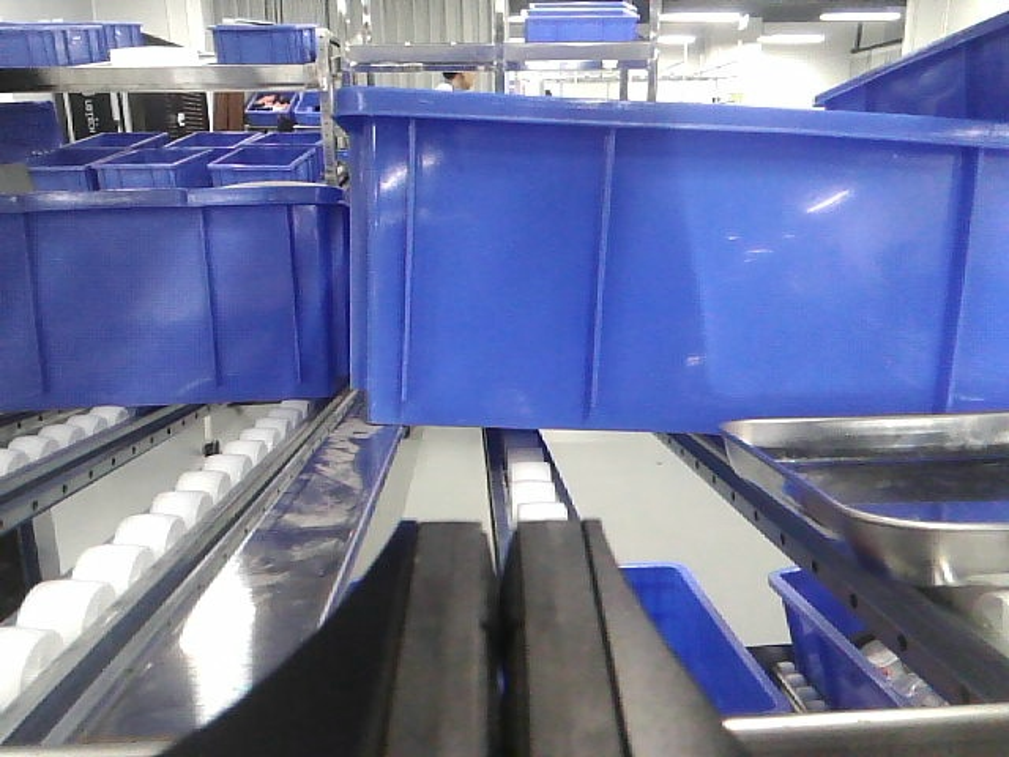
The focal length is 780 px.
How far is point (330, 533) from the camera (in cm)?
36.1
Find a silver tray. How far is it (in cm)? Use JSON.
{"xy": [908, 488], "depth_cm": 39.5}
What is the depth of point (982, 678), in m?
0.245
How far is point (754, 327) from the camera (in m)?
0.426
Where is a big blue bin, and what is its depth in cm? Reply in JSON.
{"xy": [647, 267], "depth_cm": 41.7}
